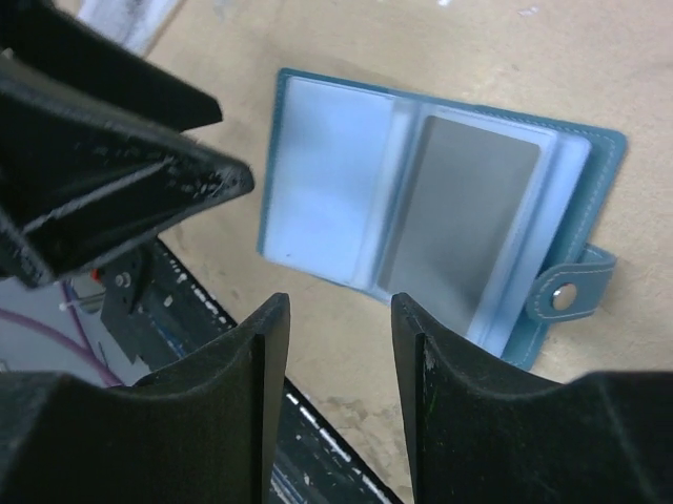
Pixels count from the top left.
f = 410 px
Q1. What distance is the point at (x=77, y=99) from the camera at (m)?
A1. 0.125

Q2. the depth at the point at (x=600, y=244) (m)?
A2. 0.158

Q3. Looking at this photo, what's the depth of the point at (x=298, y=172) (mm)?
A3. 215

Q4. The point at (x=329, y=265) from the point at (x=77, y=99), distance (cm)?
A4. 13.0

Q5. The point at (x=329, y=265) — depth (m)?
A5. 0.218

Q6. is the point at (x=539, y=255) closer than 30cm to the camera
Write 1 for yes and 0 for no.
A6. 1

